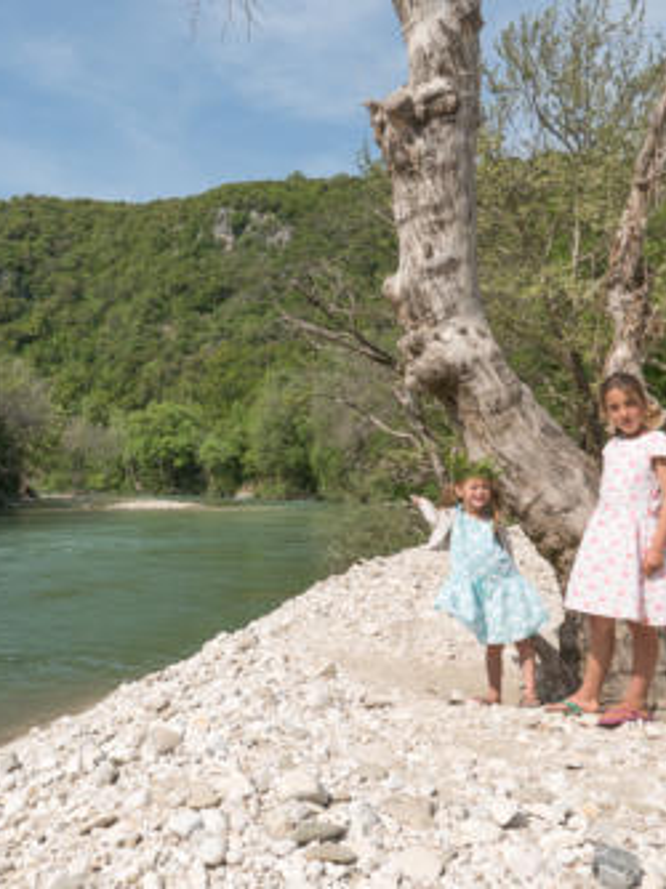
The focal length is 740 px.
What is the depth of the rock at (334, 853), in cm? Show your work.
Edge pixels: (305, 851), (357, 856)
Real size ≈ 18.9 cm
Size in the image = √((357 − 305)² + (856 − 851)²) = 52 px
Depth = focal length × real size / size in the image = 740 × 18.9 / 52 = 269.0 cm
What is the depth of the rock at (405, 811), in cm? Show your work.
Edge pixels: (382, 807), (434, 816)
Real size ≈ 20.8 cm
Size in the image = √((434 − 382)² + (816 − 807)²) = 53 px
Depth = focal length × real size / size in the image = 740 × 20.8 / 53 = 290.4 cm
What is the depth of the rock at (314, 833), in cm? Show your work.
Edge pixels: (289, 835), (346, 828)
Real size ≈ 21.8 cm
Size in the image = √((346 − 289)² + (835 − 828)²) = 57 px
Depth = focal length × real size / size in the image = 740 × 21.8 / 57 = 283.0 cm
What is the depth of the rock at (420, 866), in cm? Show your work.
Edge pixels: (393, 859), (447, 859)
Real size ≈ 19.0 cm
Size in the image = 447 − 393 = 54 px
Depth = focal length × real size / size in the image = 740 × 19.0 / 54 = 260.4 cm
